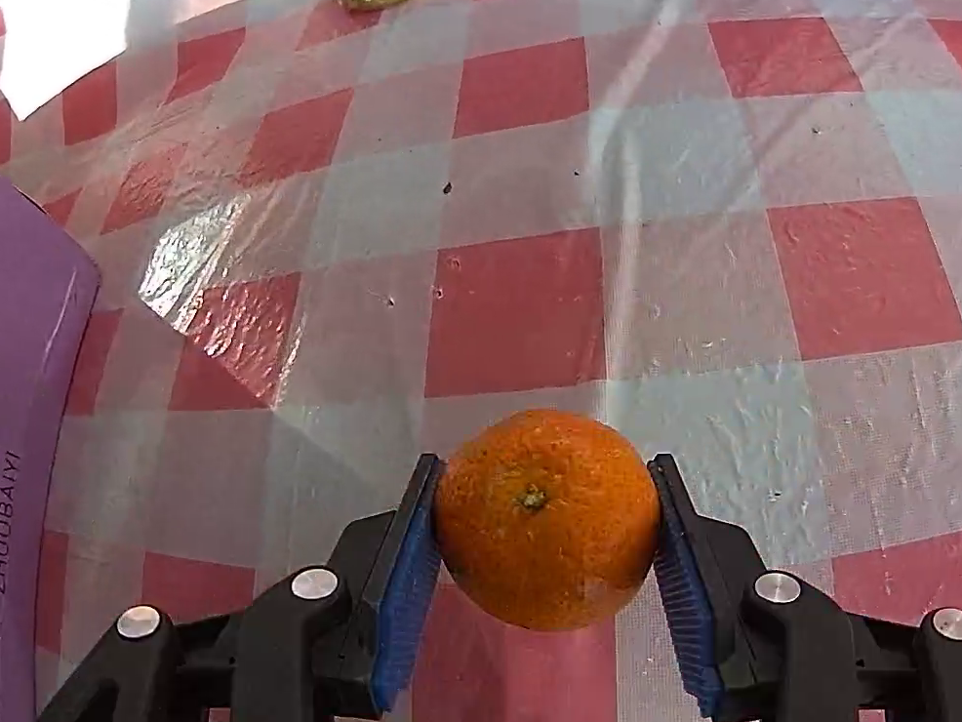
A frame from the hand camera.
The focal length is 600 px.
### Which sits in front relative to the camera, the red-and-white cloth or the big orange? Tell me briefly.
Should be the big orange.

